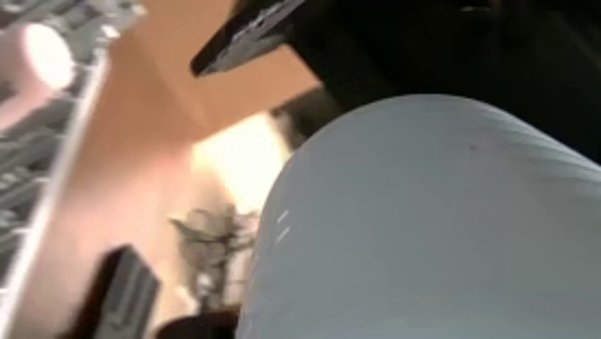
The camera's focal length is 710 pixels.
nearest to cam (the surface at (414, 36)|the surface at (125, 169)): surface at (414, 36)
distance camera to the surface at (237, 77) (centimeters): 100.2
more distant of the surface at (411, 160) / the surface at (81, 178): surface at (81, 178)
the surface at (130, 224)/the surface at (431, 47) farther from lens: surface at (130, 224)
